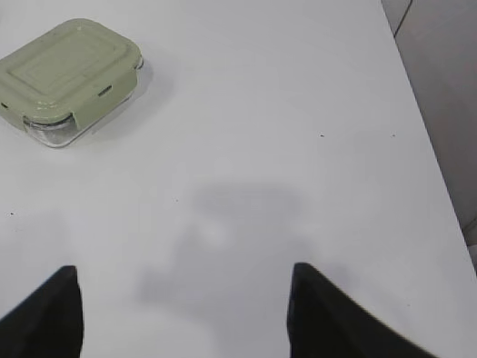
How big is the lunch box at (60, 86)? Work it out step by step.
Physical size ≈ 14.6 cm
Endpoints: (5, 120), (134, 43)
Apparent size = √((134 − 5)² + (120 − 43)²) = 150 px
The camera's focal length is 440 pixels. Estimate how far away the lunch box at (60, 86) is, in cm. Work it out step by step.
Distance from the camera = focal length × physical size / apparent size = 440 × 14.6 / 150 = 42.8 cm
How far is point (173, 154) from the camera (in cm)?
44.5
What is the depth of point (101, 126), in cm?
46.2
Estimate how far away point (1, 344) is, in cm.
8.0
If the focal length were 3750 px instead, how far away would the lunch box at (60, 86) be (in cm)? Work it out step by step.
Distance from the camera = focal length × physical size / apparent size = 3750 × 14.6 / 150 = 365.0 cm
